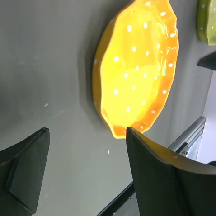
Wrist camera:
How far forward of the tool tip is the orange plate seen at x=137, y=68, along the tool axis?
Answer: Roughly 4.8 in ahead of the tips.
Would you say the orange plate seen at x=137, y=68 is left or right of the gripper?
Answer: Confirmed: right.
